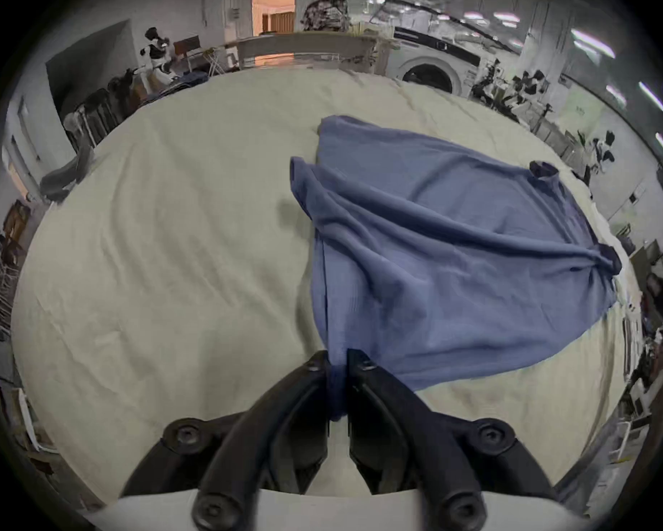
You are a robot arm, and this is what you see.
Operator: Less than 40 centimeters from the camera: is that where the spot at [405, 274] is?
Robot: Yes
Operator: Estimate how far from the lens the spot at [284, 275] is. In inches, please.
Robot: 5.6
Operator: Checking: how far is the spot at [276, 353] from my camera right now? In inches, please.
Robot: 4.7
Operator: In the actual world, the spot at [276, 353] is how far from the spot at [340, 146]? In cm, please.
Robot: 22.6
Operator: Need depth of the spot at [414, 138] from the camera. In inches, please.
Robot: 9.6
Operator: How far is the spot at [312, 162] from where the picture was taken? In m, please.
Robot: 0.200
